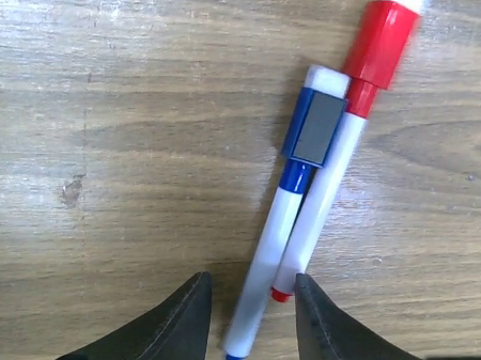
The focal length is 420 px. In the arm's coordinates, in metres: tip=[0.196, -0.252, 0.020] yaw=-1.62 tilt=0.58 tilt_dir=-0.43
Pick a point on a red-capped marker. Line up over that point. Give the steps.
Red-capped marker: at (389, 19)
Going straight down, the gripper lands at: (251, 284)
Error right in the picture ≈ 0.042 m
Error up in the picture ≈ 0.086 m
Picture right, in the arm's axes = (cos(yaw), sin(yaw)) = (cos(-1.62), sin(-1.62)) = (-0.049, -0.999)
Picture up, in the arm's axes = (-sin(yaw), cos(yaw)) = (0.999, -0.049)
Move = error right × picture right + error up × picture up = 0.042 × (-0.049, -0.999) + 0.086 × (0.999, -0.049) = (0.084, -0.046) m
Target = tip + move = (0.196, -0.252) + (0.084, -0.046) = (0.280, -0.298) m
Distance to move = √(0.084² + (-0.046)²) = 0.096 m
Lined up already (within 0.02 m)? 0.096 ≥ 0.02, so no
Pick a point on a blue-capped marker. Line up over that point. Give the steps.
Blue-capped marker: at (321, 105)
Going straight down, the gripper lands at: (251, 284)
Error right in the picture ≈ 0.022 m
Error up in the picture ≈ 0.061 m
Picture right, in the arm's axes = (cos(yaw), sin(yaw)) = (cos(-1.62), sin(-1.62)) = (-0.049, -0.999)
Picture up, in the arm's axes = (-sin(yaw), cos(yaw)) = (0.999, -0.049)
Move = error right × picture right + error up × picture up = 0.022 × (-0.049, -0.999) + 0.061 × (0.999, -0.049) = (0.060, -0.025) m
Target = tip + move = (0.196, -0.252) + (0.060, -0.025) = (0.256, -0.277) m
Distance to move = √(0.060² + (-0.025)²) = 0.065 m
Lined up already (within 0.02 m)? 0.065 ≥ 0.02, so no
